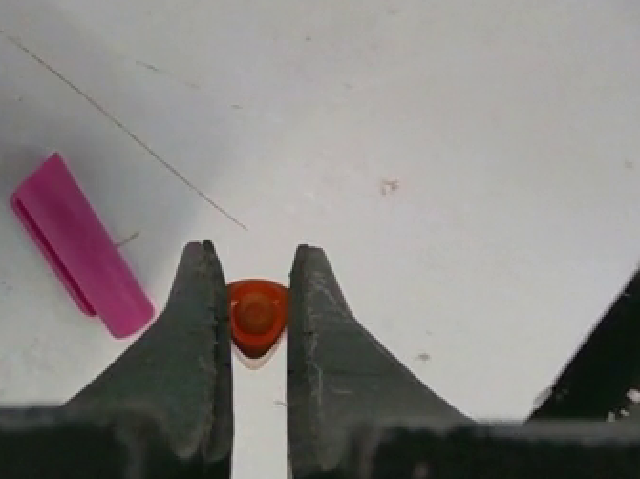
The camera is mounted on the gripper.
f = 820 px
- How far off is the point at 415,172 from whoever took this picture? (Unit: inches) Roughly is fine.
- Roughly 8in
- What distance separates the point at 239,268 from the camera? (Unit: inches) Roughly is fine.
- Roughly 8in
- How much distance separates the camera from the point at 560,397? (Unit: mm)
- Roughly 229mm
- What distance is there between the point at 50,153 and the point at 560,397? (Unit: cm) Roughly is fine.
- Roughly 15cm
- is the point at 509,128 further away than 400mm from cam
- No
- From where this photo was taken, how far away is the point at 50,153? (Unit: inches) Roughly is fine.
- Roughly 7in
